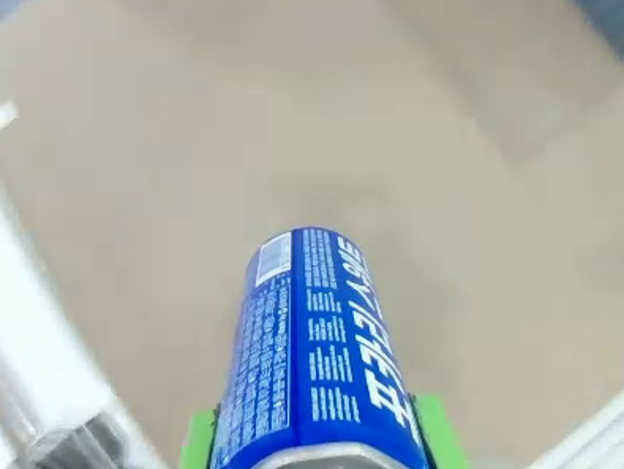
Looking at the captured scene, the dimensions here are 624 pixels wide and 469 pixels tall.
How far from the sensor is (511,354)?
0.430 meters

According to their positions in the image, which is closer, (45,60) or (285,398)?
(285,398)

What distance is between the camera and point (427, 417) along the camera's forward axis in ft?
0.413

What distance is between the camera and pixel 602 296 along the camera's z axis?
0.431 m

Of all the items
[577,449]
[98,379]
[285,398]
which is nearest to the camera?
[285,398]

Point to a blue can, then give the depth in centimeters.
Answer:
(318, 357), 13.0 centimeters

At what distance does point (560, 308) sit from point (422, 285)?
0.118 meters

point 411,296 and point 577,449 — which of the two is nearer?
point 411,296

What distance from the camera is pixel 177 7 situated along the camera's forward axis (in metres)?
0.444

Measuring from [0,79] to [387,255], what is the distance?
14.45 inches

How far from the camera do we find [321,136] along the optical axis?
438 mm

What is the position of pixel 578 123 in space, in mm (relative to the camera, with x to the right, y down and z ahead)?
(222, -95, 437)

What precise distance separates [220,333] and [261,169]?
13.1 centimetres

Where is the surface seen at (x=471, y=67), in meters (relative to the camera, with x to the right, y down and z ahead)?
(0.129, -0.137, 0.440)

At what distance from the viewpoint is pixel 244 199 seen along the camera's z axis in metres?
0.437

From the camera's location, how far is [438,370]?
0.431 m

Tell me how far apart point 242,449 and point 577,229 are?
1.319 ft

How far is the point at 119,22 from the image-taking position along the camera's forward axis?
0.444m
